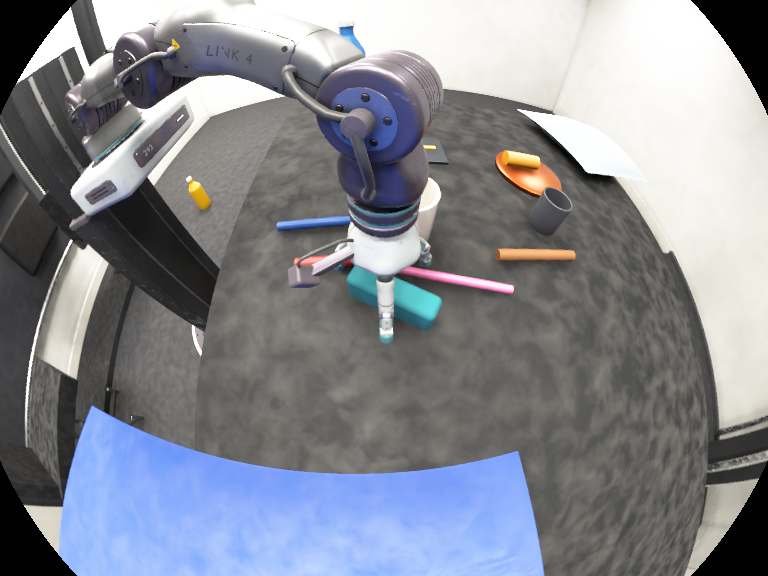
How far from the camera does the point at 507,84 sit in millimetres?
2409

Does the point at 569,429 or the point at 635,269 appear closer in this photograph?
the point at 569,429

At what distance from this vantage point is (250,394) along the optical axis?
0.926ft

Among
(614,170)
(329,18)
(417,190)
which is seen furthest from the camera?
(329,18)

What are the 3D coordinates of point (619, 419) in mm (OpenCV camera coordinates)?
(384, 215, 245)

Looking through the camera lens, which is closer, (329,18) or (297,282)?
(297,282)

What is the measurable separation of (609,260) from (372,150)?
559mm

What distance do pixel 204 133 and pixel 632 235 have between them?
3.837 m

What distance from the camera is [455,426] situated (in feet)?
0.881

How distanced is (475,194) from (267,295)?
1.375ft

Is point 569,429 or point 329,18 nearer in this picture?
point 569,429

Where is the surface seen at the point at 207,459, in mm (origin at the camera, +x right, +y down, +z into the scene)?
(-240, 233, 229)

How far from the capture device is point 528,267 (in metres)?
0.377

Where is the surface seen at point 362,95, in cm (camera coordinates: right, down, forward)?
(-1.0, -9.2, 9.6)

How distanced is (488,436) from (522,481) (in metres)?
0.080

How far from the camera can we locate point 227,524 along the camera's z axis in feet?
0.544

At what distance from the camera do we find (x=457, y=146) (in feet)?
1.792

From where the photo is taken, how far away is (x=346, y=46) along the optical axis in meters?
0.100

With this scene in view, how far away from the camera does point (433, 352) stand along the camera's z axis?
0.314m

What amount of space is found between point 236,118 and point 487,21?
3.329m

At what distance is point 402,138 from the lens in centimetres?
11.4

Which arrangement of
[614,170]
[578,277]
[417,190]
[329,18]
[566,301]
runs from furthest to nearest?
[329,18] > [614,170] > [578,277] > [566,301] > [417,190]

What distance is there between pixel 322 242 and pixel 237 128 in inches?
113.34
